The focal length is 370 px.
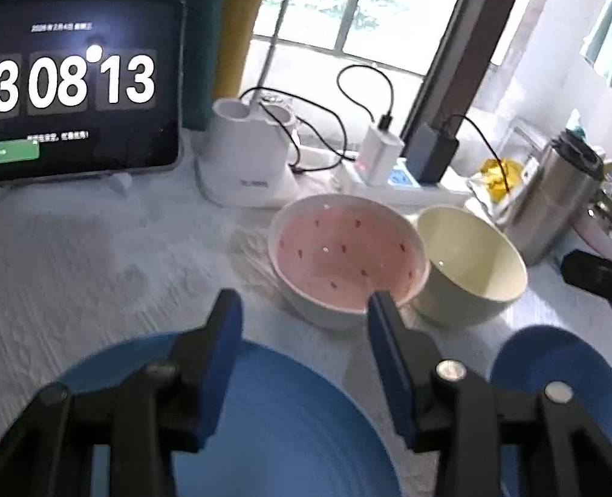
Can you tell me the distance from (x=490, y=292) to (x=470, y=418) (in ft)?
1.00

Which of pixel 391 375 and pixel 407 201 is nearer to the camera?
pixel 391 375

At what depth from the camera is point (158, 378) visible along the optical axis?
2.98 inches

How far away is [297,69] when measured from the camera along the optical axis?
1.77 m

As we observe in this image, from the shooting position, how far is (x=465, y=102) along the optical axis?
54.2 centimetres

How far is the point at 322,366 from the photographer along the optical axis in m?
0.26

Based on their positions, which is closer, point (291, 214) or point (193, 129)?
point (291, 214)

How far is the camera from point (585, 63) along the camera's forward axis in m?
1.77

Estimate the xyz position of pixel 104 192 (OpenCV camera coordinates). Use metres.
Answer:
(-0.187, -0.048, 0.305)

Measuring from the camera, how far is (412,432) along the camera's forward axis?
0.07 m

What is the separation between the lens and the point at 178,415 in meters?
0.07

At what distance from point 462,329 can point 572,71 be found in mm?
2708

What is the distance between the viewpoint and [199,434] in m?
0.07

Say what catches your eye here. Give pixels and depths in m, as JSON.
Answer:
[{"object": "clock", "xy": [61, 84], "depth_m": 0.254}, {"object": "light blue plate", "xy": [279, 459], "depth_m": 0.188}]

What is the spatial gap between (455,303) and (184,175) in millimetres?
282

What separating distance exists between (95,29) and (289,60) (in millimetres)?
1686

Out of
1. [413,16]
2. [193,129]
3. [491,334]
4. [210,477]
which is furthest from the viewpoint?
[413,16]

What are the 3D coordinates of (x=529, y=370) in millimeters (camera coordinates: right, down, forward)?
(162, 94, 225)
